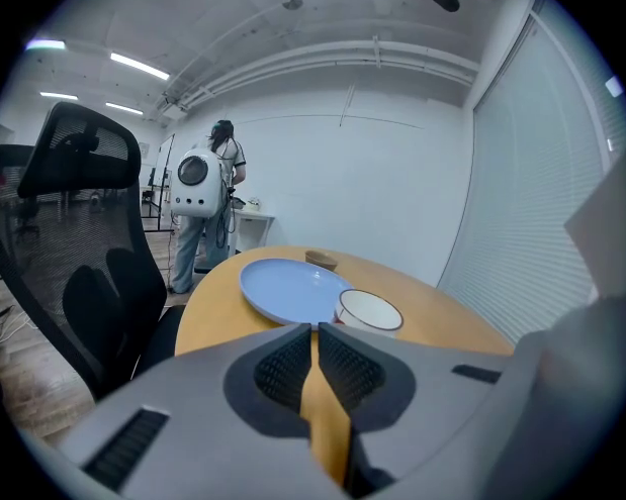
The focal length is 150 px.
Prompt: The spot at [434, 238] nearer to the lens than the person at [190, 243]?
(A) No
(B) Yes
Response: A

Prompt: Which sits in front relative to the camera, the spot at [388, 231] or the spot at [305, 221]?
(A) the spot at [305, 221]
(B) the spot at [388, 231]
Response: B

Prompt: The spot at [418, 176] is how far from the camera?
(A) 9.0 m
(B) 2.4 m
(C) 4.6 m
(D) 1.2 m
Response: D

